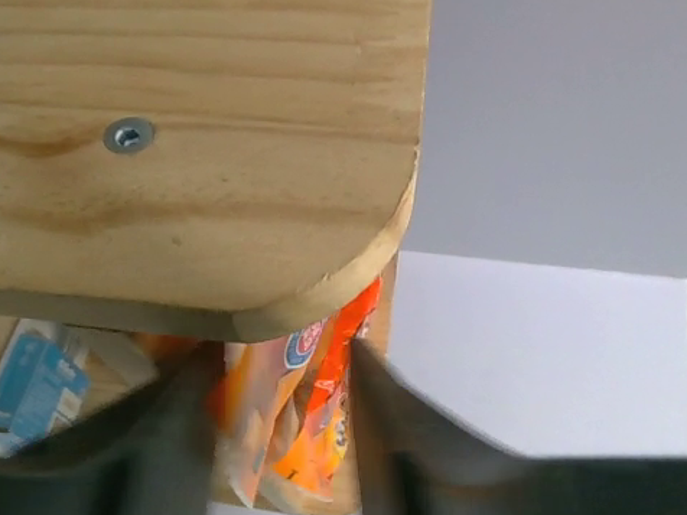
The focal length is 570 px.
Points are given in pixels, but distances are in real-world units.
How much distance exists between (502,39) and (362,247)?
0.466 m

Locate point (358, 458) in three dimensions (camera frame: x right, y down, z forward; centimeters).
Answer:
(0.3, 3.6, 9.9)

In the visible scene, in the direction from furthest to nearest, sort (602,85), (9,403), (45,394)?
1. (602,85)
2. (45,394)
3. (9,403)

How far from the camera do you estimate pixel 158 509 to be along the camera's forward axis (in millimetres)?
77

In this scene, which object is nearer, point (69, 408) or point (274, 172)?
point (274, 172)

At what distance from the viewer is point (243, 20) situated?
0.127m

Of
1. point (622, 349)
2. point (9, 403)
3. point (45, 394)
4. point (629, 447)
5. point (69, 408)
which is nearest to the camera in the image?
point (9, 403)

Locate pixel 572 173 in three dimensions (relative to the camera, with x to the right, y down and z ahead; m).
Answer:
(0.255, -0.093, 0.651)

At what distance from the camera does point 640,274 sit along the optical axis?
0.801 meters

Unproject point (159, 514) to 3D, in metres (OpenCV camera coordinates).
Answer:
(-0.026, 0.037, 0.078)

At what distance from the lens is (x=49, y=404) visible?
402mm

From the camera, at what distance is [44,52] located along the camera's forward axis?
0.408 ft

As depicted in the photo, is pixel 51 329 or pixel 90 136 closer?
pixel 90 136

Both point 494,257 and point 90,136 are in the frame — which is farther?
point 494,257

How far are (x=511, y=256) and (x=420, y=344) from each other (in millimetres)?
182

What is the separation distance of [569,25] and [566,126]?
12.7 centimetres

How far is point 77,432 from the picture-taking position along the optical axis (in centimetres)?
7.9

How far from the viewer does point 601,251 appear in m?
0.775

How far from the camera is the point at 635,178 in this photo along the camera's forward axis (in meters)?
0.649

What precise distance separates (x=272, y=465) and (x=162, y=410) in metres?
0.168

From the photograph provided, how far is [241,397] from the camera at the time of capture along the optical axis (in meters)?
0.134

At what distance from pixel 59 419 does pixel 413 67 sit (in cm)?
41.2

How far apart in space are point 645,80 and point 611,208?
198mm
